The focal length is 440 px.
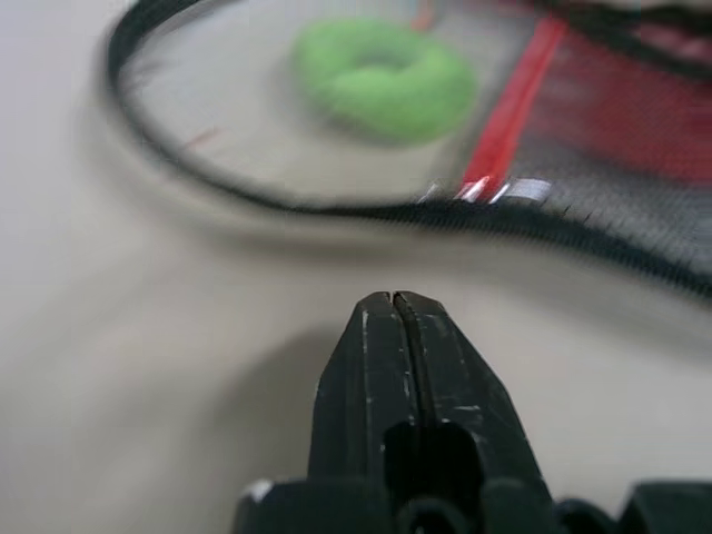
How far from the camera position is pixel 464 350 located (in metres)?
0.070

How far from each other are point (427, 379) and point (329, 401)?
0.049 ft

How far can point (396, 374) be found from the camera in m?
0.065

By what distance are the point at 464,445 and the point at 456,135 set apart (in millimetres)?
101

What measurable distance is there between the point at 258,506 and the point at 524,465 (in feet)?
0.112

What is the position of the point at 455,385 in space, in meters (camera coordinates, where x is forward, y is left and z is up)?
(0.063, -0.014, -0.017)

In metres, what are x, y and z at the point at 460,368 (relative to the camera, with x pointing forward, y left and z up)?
(0.066, -0.016, -0.015)

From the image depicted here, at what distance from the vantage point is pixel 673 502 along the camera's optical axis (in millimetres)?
52

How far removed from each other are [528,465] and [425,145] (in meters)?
0.097

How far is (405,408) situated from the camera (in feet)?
0.198

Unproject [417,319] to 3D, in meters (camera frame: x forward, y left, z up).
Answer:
(0.075, -0.011, -0.009)

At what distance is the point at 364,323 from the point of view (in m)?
0.075

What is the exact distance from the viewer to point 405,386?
0.063 meters

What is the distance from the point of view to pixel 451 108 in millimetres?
138

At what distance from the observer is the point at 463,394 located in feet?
0.204

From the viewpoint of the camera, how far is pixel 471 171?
4.71 inches
